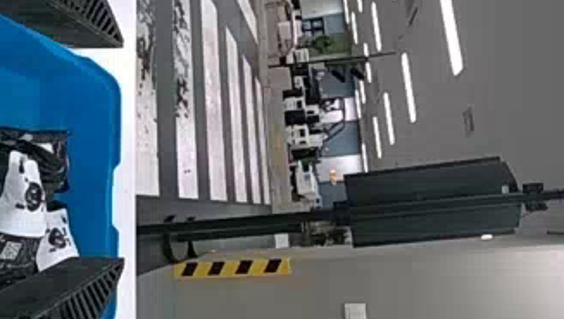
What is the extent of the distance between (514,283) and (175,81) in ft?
8.571

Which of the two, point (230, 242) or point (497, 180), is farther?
point (230, 242)

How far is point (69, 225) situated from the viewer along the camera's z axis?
448 mm

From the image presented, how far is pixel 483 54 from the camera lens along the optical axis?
12.464 ft

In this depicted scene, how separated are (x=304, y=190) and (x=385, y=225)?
797.6cm

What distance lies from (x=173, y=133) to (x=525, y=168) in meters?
2.909

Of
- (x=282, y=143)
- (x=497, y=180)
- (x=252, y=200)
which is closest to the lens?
(x=497, y=180)

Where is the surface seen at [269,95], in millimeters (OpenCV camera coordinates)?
(-263, -1304, 7609)

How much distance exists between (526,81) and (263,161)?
409.7 centimetres

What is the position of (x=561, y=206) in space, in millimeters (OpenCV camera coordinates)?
(1984, 330, 2787)

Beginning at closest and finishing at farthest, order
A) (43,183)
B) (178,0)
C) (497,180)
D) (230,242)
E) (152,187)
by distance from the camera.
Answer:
(43,183) → (497,180) → (152,187) → (178,0) → (230,242)

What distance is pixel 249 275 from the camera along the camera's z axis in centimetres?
244.5

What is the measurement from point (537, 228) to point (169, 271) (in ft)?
9.395

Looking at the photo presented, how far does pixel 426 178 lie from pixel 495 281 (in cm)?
98.0

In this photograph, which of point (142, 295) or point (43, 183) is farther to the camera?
point (142, 295)

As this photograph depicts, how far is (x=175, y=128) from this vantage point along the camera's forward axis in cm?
278.7

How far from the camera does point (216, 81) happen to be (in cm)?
403.2

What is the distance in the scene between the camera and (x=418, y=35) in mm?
5916

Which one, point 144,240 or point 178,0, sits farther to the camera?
point 178,0

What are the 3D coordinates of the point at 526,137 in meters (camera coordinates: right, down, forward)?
(2.006, -0.187, 3.185)

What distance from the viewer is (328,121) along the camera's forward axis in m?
9.872

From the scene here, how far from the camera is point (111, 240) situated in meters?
0.456

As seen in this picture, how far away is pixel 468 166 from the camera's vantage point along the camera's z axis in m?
1.745
